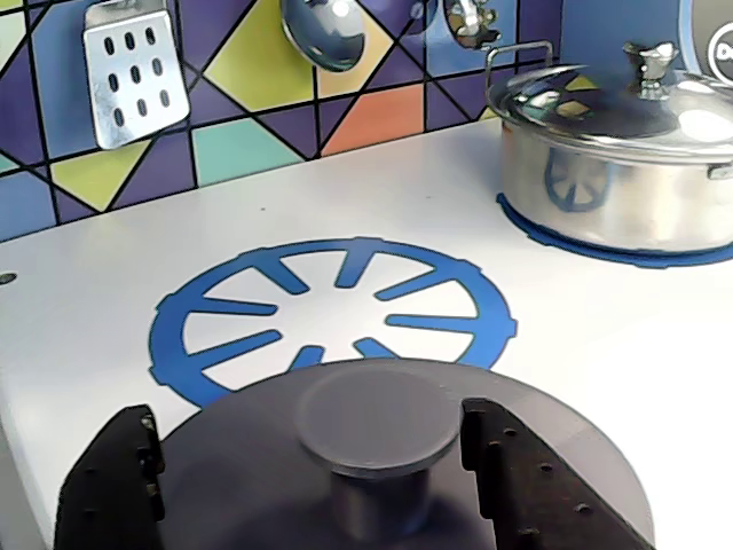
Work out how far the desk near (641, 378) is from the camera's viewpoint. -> 17.3 centimetres
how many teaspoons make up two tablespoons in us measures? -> two tablespoons is six teaspoons.
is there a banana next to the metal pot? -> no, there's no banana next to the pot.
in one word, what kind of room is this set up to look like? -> kitchen
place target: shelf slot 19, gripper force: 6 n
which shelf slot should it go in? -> shelf slot 19
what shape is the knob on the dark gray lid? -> round and flat-topped
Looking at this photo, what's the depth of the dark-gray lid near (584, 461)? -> 14.6 centimetres
